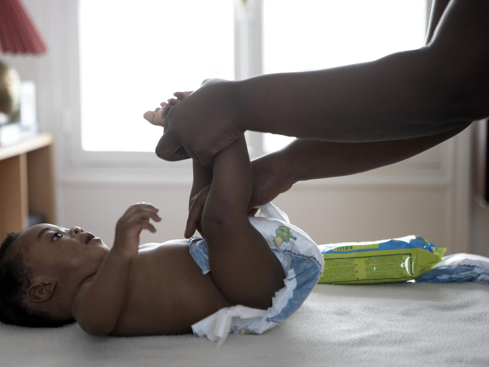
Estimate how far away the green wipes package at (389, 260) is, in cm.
129.5
